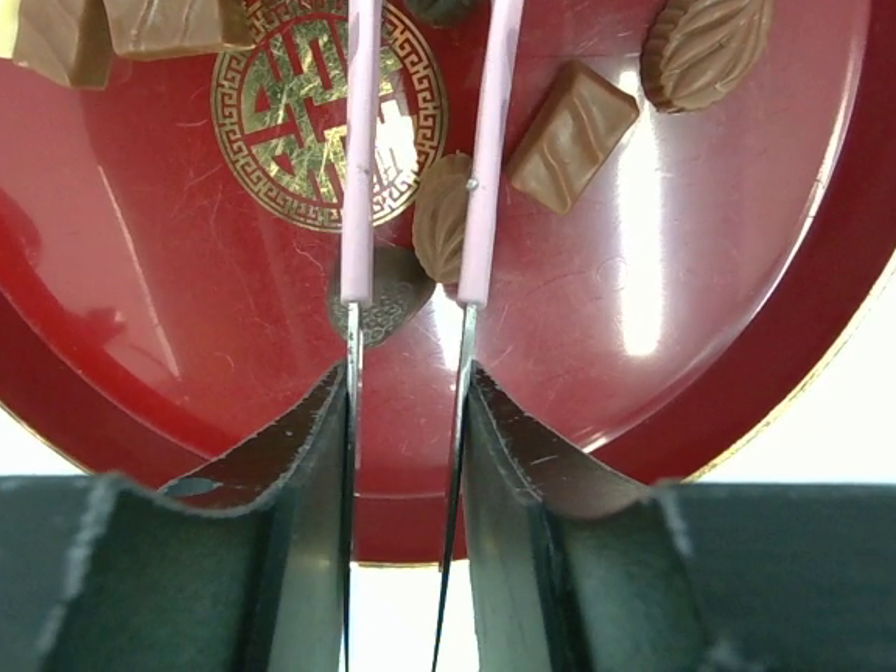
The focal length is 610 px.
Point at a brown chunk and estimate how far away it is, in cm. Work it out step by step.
Position in the image: (182, 14)
Endpoints: (108, 23), (244, 7)
Size in pixels = sqrt((244 - 108)^2 + (23 - 7)^2) = 137 px
Physical size: about 3.6 cm
Depth = focal length * physical size / size in pixels = 610 * 3.6 / 137 = 16.0 cm
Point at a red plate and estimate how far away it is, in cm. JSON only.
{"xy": [123, 251], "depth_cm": 20.3}
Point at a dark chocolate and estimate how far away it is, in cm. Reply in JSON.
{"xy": [403, 290], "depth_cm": 17.8}
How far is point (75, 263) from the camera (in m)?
0.208
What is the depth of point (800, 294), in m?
0.167
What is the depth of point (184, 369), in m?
0.219
